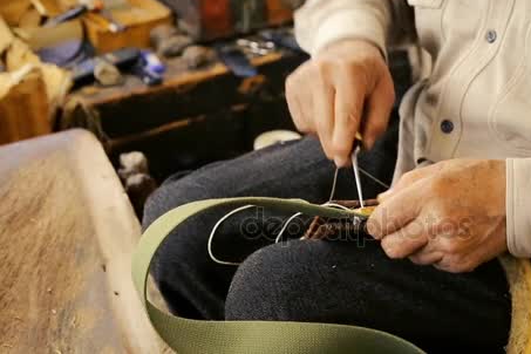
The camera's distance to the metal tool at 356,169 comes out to 929 mm.
